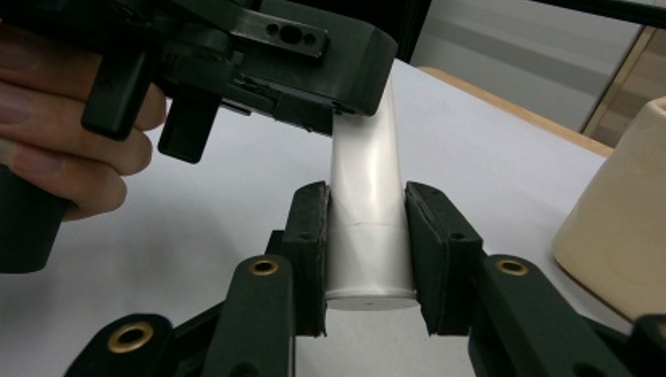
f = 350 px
which one is more distant pixel (70, 189) or pixel (513, 82)
a. pixel (70, 189)
b. pixel (513, 82)
Answer: b. pixel (513, 82)
Please tell me the depth of pixel (52, 147) as seen from the camera.
a. 20.6 centimetres
b. 11.7 centimetres
c. 3.8 centimetres
d. 6.7 centimetres
Answer: b. 11.7 centimetres
Checking: how far is pixel (124, 124) from my camera right now?
a. 80.2 centimetres
b. 40.4 centimetres
c. 10.3 centimetres
d. 20.4 centimetres
Answer: c. 10.3 centimetres
How much farther than pixel (86, 63) is pixel (589, 79) from the camera?
a. 492.3 centimetres
b. 1055.7 centimetres
c. 229.5 centimetres
d. 107.0 centimetres
Answer: d. 107.0 centimetres
